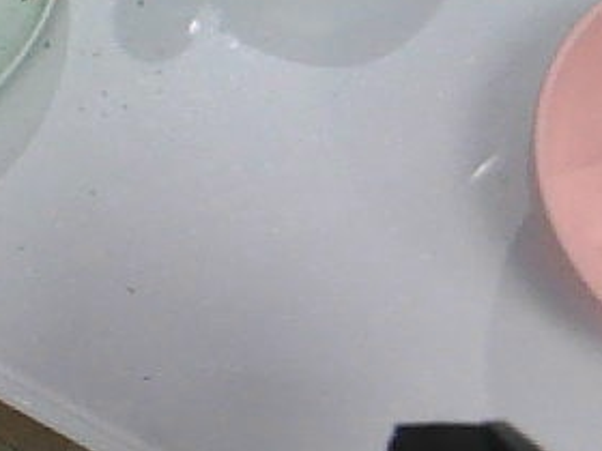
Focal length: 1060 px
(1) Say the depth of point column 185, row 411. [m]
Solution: 0.329
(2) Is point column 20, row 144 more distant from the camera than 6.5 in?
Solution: Yes.
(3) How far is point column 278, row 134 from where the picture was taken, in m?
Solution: 0.364
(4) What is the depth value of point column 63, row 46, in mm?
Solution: 365
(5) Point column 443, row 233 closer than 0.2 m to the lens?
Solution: No.
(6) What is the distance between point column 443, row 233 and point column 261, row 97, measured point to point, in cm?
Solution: 7.7
